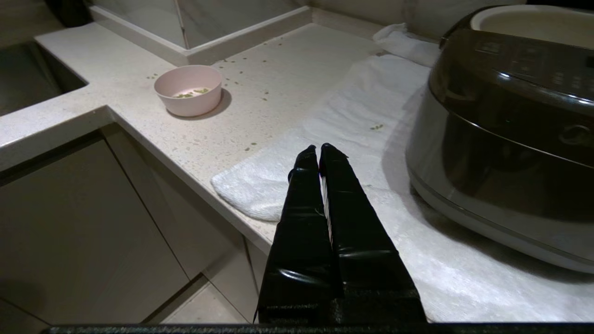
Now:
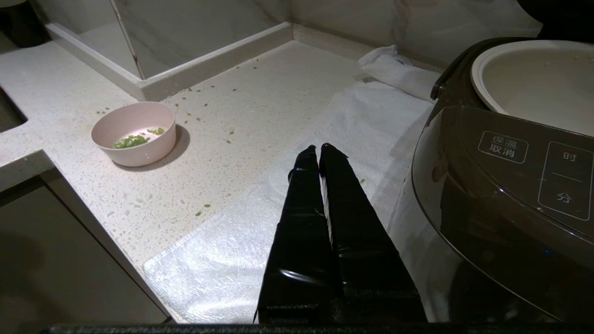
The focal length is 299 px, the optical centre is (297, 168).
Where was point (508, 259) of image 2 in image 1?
[493, 112]
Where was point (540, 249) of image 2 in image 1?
[511, 98]
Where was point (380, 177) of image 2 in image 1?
[395, 123]
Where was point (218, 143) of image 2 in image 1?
[256, 100]
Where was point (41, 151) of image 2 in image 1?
[106, 106]
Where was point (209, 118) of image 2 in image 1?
[245, 82]
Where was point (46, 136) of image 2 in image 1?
[108, 95]
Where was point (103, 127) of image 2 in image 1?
[163, 83]
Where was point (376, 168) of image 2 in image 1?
[391, 117]
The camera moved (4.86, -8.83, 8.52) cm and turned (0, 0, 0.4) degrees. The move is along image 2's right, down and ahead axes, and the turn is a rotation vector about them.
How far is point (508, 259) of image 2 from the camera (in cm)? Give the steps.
In image 1: (493, 112)
Lens distortion: small
Without the rotation = (493, 112) rotated by (0, 0, -0.4) degrees = (493, 111)
Disparity in y = 111 - 259 = -148 px
Pixels from centre = 111 - 168 = -57 px
Depth = (focal length * move down - pixels from centre * move ahead) / disparity = (299 * (-8.83) - (-57) * 8.52) / (-148) = (-2640.17 - (-485.64)) / (-148) = -2154.53 / (-148) = 14.6 cm
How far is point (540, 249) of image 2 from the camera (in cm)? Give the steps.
In image 1: (511, 98)
Lens distortion: small
Without the rotation = (511, 98) rotated by (0, 0, -0.4) degrees = (511, 97)
Disparity in y = 97 - 249 = -152 px
Pixels from centre = 97 - 168 = -71 px
Depth = (focal length * move down - pixels from centre * move ahead) / disparity = (299 * (-8.83) - (-71) * 8.52) / (-152) = (-2640.17 - (-604.92)) / (-152) = -2035.25 / (-152) = 13.4 cm
